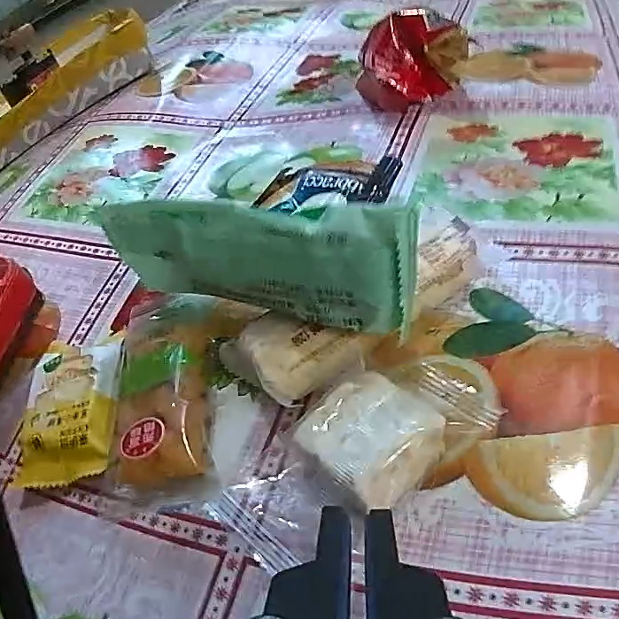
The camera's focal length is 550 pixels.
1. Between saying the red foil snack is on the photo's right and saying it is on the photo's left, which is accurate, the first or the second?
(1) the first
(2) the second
(1) the first
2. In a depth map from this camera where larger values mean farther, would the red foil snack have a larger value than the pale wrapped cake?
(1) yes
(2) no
(1) yes
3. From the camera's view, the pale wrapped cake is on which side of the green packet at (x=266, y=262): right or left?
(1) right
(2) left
(1) right
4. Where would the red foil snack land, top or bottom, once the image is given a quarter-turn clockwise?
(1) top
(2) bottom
(2) bottom
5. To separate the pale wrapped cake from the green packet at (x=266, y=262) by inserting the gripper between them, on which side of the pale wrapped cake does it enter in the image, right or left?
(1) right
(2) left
(2) left
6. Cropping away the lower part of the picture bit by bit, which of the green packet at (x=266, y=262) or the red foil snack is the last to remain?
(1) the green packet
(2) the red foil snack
(2) the red foil snack
